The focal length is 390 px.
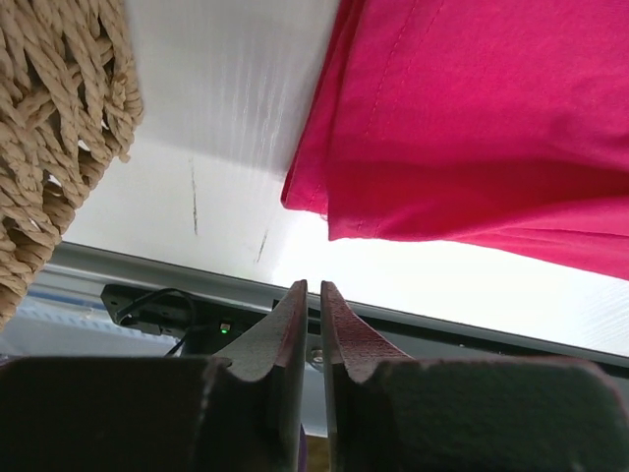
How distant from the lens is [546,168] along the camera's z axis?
144 millimetres

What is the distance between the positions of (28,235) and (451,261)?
0.644ft

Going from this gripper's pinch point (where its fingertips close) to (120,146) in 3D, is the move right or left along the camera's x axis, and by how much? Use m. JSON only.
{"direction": "left", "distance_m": 0.073}

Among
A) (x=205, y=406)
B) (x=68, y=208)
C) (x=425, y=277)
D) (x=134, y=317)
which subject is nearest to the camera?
(x=205, y=406)

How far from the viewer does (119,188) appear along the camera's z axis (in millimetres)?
202

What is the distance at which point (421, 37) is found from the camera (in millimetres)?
111

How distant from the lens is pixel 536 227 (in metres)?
0.155

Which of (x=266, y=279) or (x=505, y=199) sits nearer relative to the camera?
(x=505, y=199)

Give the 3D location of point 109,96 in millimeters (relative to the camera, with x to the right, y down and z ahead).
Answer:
(-70, -49, 129)

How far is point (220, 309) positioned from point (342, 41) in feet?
0.784

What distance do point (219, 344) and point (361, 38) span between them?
9.76 inches

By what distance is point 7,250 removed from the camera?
101 millimetres

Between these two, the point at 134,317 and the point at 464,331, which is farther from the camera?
the point at 134,317

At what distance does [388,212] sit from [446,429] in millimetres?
121

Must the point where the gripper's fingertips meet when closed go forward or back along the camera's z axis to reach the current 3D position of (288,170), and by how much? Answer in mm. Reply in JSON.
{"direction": "forward", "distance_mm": 28}

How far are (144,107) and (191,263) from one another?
126 millimetres

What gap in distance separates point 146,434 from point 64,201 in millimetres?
120

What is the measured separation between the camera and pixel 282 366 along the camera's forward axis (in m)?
0.071

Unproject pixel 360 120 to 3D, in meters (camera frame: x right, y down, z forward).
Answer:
(0.015, -0.043, 0.136)

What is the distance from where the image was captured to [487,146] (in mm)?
140

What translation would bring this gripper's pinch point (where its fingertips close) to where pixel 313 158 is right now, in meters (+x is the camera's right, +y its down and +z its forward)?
(0.000, -0.049, 0.001)

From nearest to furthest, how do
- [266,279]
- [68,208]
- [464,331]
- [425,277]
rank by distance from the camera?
[68,208], [425,277], [266,279], [464,331]

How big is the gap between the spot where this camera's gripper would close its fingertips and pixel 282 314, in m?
0.045

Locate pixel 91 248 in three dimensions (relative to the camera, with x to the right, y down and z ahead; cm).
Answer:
(-15.3, 0.4, 26.0)

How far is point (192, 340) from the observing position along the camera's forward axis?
0.299m

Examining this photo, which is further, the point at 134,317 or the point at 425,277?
the point at 134,317

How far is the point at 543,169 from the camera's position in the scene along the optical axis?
14.4 cm
